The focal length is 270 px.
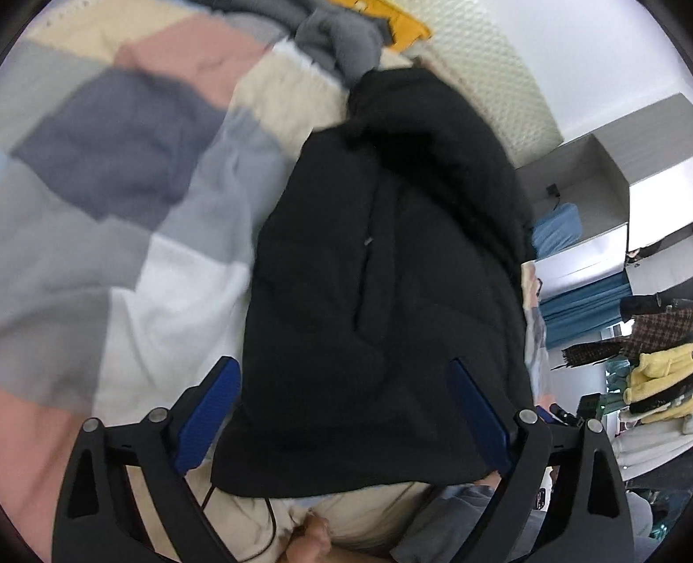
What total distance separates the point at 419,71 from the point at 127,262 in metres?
0.411

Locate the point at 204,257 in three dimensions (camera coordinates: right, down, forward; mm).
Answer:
(-93, -16, 161)

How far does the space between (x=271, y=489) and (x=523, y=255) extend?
54.9 cm

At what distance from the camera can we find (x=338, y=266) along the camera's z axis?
17.0 centimetres

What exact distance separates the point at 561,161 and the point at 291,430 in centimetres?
193.2

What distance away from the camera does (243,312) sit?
0.166m

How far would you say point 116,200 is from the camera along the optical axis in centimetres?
13.1

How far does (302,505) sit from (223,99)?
1.181 ft

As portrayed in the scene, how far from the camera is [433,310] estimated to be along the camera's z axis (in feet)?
0.681

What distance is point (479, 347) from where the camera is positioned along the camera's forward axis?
23.2 centimetres

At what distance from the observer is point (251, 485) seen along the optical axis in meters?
0.117

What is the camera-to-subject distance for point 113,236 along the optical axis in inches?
4.92

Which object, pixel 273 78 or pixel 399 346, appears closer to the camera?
pixel 399 346

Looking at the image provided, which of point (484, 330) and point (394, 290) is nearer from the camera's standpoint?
point (394, 290)

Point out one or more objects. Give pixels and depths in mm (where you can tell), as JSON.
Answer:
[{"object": "quilted headboard", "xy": [491, 76], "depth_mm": 873}, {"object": "black puffer jacket", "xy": [381, 280], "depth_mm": 190}, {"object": "patchwork duvet", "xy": [103, 213]}, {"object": "thin dark cable", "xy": [274, 523]}]

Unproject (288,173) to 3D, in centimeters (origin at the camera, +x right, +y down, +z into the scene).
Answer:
(-5.5, -10.3, 24.0)

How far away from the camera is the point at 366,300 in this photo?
176 millimetres

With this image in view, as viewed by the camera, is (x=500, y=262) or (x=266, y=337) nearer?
(x=266, y=337)
